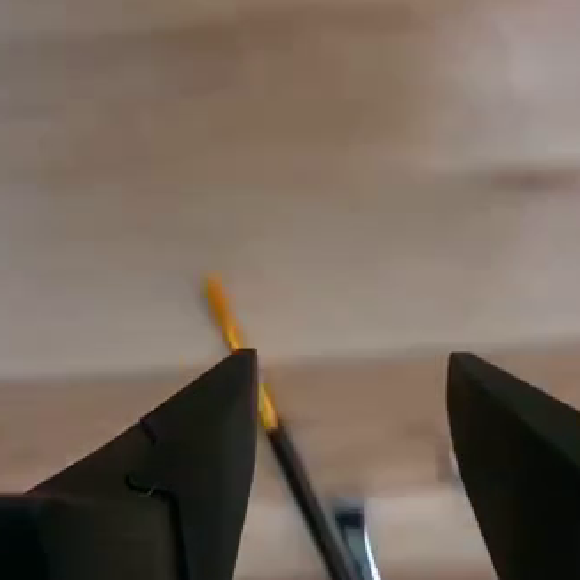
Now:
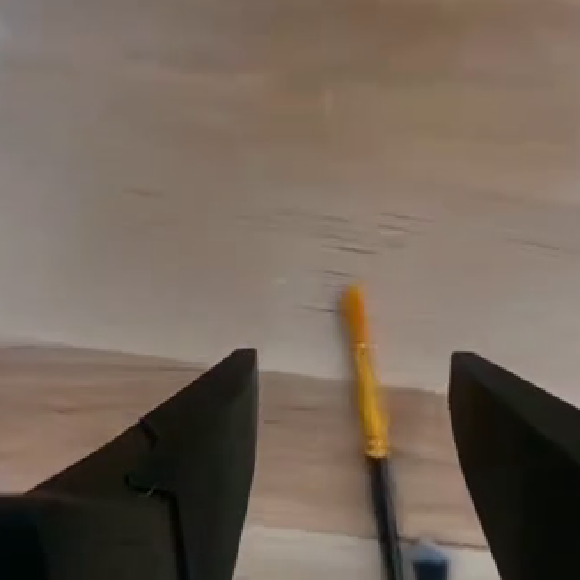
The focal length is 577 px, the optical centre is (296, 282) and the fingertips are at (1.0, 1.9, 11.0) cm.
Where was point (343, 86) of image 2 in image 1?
[149, 104]
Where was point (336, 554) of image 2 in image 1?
[258, 519]
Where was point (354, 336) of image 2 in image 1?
[223, 323]
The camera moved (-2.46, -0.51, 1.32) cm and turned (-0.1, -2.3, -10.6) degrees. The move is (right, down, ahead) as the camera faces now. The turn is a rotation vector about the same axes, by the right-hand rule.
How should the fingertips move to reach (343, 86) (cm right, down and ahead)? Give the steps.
Match in image 1: (149, 104)
Lens distortion: small
Without the rotation = (149, 104) rotated by (0.1, 2.3, 10.6) degrees = (208, 83)
Disparity in x = 208 - 343 = -135 px
Pixels from centre = 208 - 296 = -88 px
Depth = (focal length · move right - pixels from centre · move ahead) / disparity = (577 · (-2.46) - (-88) · 1.32) / (-135) = (-1419.42 - (-116.16)) / (-135) = -1303.26 / (-135) = 9.7 cm
Right of the camera = (x - centre x) · depth / focal length = (343 - 296) · 9.7 / 577 = 0.8 cm
Down from the camera = (y - centre y) · depth / focal length = (86 - 282) · 9.7 / 577 = -3.3 cm
From the fingertips = (right, down, depth) - fingertips = (0.8, -3.3, 9.7) - (1.0, 1.9, 11.0) = (-0.2, -5.2, -1.3) cm
Between the fingers? no
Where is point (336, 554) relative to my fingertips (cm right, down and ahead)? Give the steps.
Match in image 1: (258, 519)
Lens distortion: small
Without the rotation = (258, 519) rotated by (0.1, 2.3, 10.6) degrees = (238, 508)
Disparity in x = 238 - 336 = -98 px
Pixels from centre = 238 - 296 = -58 px
Depth = (focal length · move right - pixels from centre · move ahead) / disparity = (577 · (-2.46) - (-58) · 1.32) / (-98) = (-1419.42 - (-76.56)) / (-98) = -1342.86 / (-98) = 13.7 cm
Right of the camera = (x - centre x) · depth / focal length = (336 - 296) · 13.7 / 577 = 0.9 cm
Down from the camera = (y - centre y) · depth / focal length = (554 - 282) · 13.7 / 577 = 6.5 cm
From the fingertips = (right, down, depth) - fingertips = (0.9, 6.5, 13.7) - (1.0, 1.9, 11.0) = (-0.1, 4.6, 2.7) cm
Between the fingers? no
